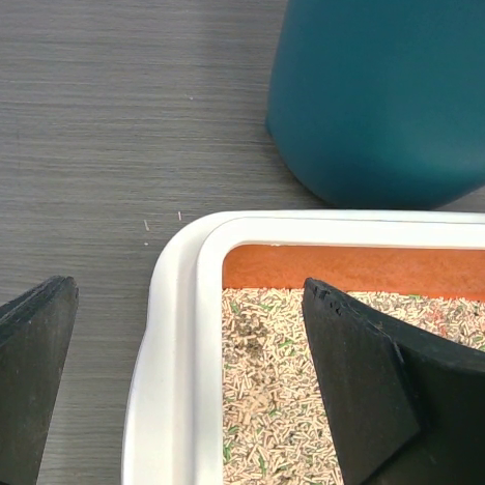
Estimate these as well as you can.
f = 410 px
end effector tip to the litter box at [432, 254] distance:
16.4cm.
